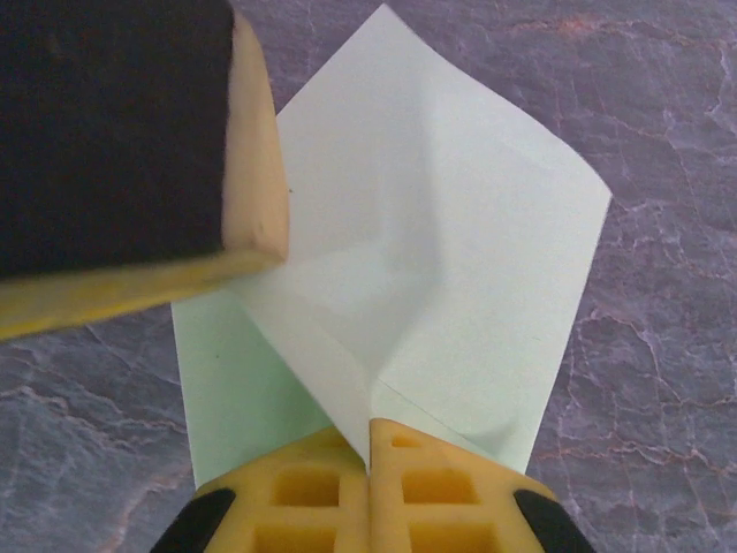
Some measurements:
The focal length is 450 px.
With depth held fixed, what translation aligns the gripper with the paper at (420, 304)? Tell me briefly. Move 1.3 cm right and 0.8 cm up to align with the paper at (420, 304).
Along the line the hand is pointing, how far ahead of the fingertips does the paper at (420, 304) lie? Tell me briefly. 4.3 cm or so.
